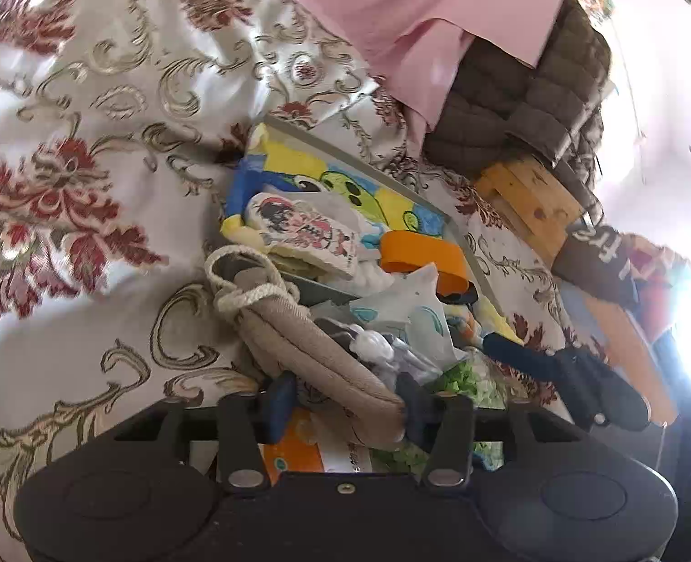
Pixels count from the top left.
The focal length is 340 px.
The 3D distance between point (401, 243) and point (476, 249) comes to twenty-four centimetres.
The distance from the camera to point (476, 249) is fifty-one centimetres.
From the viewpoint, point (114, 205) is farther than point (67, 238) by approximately seven centimetres.
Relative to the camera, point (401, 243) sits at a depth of thirty-three centimetres.
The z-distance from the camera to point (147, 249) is eighteen centimetres.
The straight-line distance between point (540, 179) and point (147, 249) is seventy-five centimetres.
